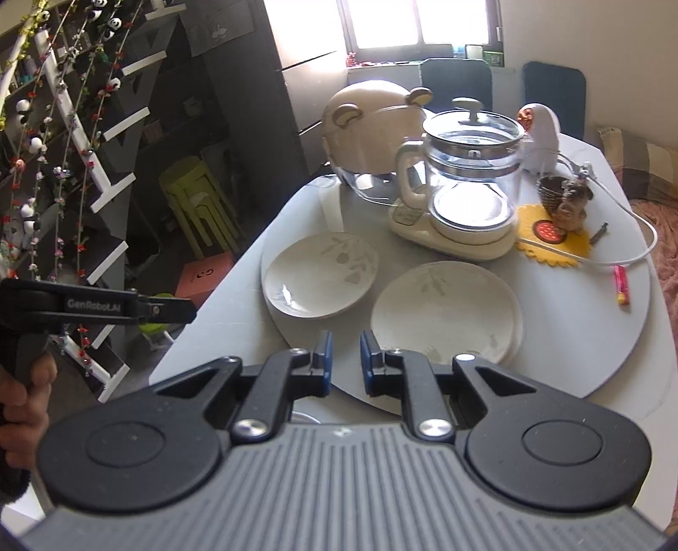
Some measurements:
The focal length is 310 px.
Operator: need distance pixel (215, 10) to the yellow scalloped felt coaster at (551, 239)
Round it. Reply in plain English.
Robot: The yellow scalloped felt coaster at (551, 239) lies at a distance from pixel (215, 10) of about 1.70 m.
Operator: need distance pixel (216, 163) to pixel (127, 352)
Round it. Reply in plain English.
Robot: Pixel (127, 352) lies at a distance from pixel (216, 163) of about 1.46 m.
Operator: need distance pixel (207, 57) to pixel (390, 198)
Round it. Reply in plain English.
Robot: Pixel (390, 198) lies at a distance from pixel (207, 57) of about 1.47 m.
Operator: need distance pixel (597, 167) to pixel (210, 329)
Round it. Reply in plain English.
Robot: Pixel (210, 329) lies at a distance from pixel (597, 167) of about 1.06 m.
